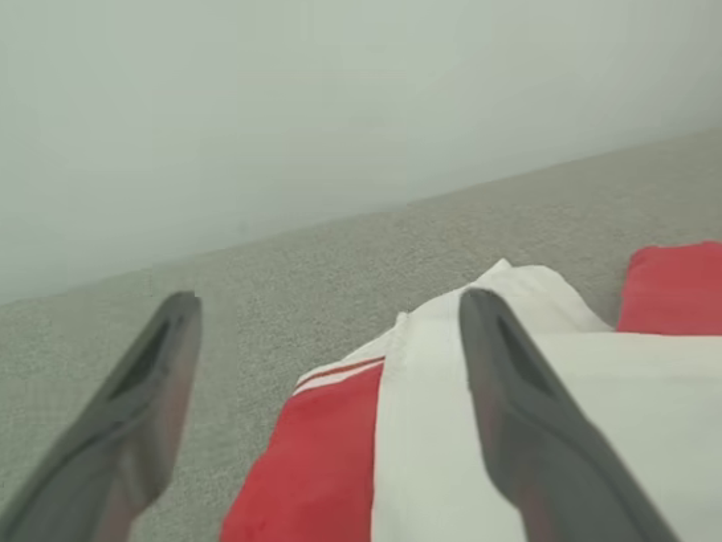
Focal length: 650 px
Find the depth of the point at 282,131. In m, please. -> 0.523m
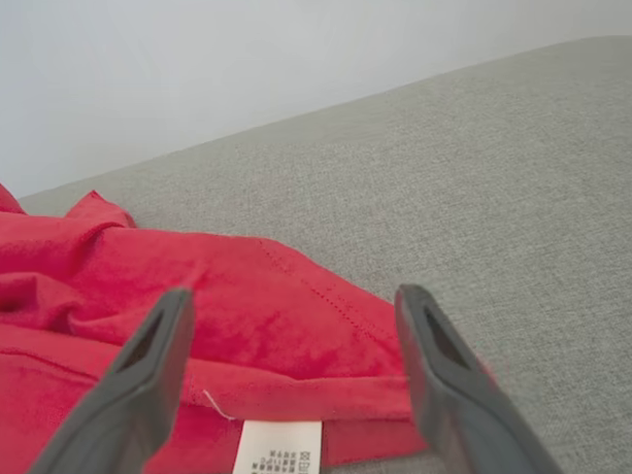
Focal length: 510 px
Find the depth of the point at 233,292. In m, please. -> 0.206m
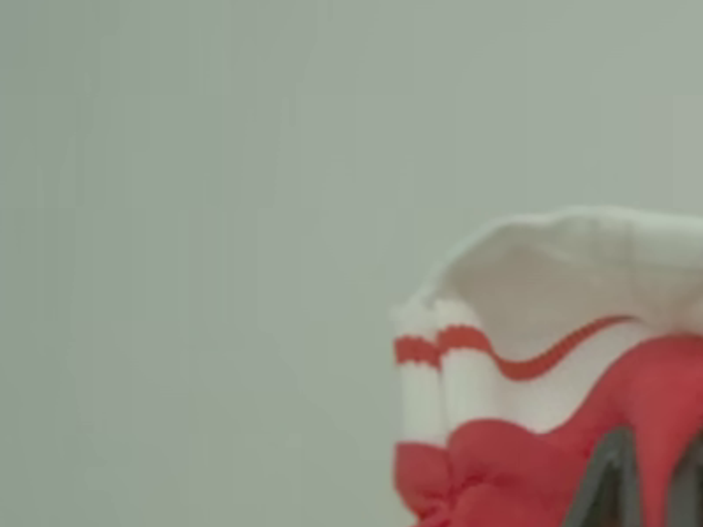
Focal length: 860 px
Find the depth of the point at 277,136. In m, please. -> 0.497m
